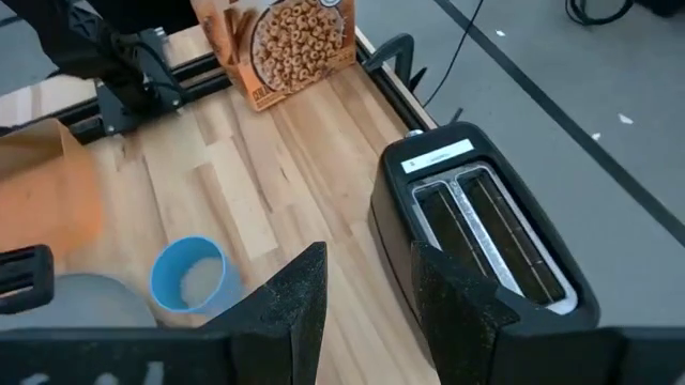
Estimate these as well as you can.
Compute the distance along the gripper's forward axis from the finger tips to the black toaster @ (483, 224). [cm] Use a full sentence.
Depth-wise, along the approach, the black toaster @ (483, 224) lies in front of the fingers by 19.8 cm.
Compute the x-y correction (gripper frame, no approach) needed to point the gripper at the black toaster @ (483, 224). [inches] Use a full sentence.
The alignment correction needed for the black toaster @ (483, 224) in the end effector's frame is 4.9 in right and 3.3 in down.
